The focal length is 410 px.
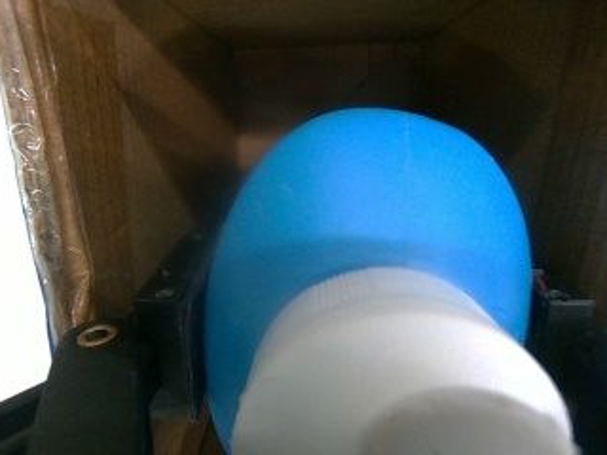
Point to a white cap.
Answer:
[401, 378]

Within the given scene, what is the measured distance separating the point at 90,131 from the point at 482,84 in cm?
9.7

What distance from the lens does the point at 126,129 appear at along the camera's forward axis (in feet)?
0.289

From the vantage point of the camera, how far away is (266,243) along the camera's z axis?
0.071 meters

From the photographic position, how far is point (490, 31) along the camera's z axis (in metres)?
0.105

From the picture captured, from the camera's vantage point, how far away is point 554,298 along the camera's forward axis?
0.068 meters

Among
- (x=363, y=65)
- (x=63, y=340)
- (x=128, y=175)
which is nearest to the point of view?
(x=63, y=340)

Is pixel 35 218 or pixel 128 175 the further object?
pixel 128 175

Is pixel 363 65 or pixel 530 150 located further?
pixel 363 65

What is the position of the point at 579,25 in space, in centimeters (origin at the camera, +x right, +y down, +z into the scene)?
(5.4, -3.9, 8.0)

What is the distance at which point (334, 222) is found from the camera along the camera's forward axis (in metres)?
0.069

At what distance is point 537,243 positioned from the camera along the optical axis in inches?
3.14

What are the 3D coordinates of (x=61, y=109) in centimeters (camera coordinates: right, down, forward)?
(-3.9, -1.9, 6.6)

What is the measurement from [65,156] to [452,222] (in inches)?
2.58

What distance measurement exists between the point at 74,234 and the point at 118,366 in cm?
2.5

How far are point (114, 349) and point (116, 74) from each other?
0.055 m

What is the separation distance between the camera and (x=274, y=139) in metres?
0.221

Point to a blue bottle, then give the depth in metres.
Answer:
[372, 236], 0.068 metres

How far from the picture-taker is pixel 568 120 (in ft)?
0.274
